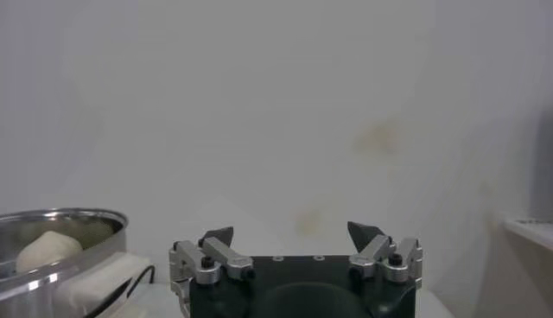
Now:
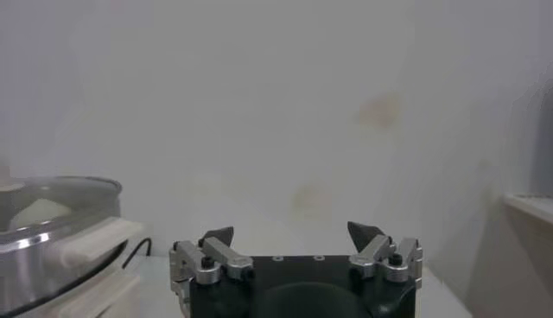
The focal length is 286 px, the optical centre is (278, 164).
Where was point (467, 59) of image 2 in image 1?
[462, 89]
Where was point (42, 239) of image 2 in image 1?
[51, 280]
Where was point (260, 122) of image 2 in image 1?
[262, 151]
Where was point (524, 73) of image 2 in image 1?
[517, 102]
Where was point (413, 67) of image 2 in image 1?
[410, 97]
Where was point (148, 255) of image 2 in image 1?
[151, 283]
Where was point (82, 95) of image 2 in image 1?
[90, 126]
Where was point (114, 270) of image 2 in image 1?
[121, 305]
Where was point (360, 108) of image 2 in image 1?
[360, 137]
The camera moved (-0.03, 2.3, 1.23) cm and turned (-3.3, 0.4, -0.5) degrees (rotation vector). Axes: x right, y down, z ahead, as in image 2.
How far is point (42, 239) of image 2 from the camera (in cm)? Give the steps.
In image 1: (51, 280)
Lens distortion: small
With the camera's turn undone = (51, 280) rotated by (3.3, -0.4, 0.5) degrees = (52, 260)
Parallax in y = 260 - 239 = 21 px
Pixels from centre = 260 - 164 = 96 px
Depth = (focal length × move down - pixels from centre × move ahead) / parallax = (286 × 2.3 - 96 × 1.23) / 21 = (657.8 - 118.08) / 21 = 539.72 / 21 = 25.7 cm
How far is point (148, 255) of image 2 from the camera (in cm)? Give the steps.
In image 1: (151, 283)
Lens distortion: small
With the camera's turn undone = (151, 283) rotated by (3.3, -0.4, 0.5) degrees = (150, 263)
Parallax in y = 263 - 255 = 8 px, too small to triangulate
Depth ≈ 63.9 cm
